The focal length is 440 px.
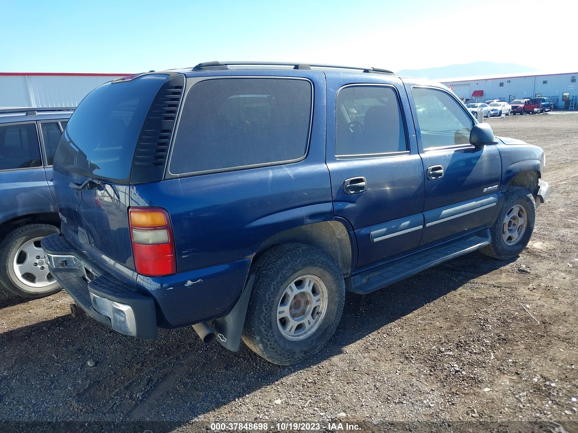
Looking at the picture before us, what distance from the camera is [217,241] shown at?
103 inches

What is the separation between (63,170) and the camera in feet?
10.9

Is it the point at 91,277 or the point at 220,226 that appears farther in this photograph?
the point at 91,277

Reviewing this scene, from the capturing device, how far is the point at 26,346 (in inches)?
141

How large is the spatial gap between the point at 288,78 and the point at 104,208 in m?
1.51

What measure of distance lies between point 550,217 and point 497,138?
2.88m

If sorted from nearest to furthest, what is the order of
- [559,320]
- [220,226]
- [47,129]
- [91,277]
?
[220,226] < [91,277] < [559,320] < [47,129]

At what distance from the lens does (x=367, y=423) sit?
2.60 metres

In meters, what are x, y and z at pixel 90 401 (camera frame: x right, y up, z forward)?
(-1.29, -1.20, 2.86)

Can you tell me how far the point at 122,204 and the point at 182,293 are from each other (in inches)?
24.4

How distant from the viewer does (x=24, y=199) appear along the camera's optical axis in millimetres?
4188

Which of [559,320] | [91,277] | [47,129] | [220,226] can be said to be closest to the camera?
[220,226]

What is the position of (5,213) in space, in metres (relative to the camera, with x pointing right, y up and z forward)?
(-2.64, 0.03, 4.11)

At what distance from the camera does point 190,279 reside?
101 inches

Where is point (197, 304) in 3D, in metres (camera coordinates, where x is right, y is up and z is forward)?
(-0.55, -0.53, 2.64)

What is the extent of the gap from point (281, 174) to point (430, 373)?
1.72 meters

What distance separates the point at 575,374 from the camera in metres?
2.97

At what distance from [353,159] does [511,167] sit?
231 centimetres

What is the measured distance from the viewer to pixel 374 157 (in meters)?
3.50

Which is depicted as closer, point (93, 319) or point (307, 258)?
point (307, 258)

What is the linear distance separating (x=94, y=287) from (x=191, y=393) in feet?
3.09

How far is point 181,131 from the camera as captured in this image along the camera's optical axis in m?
2.57
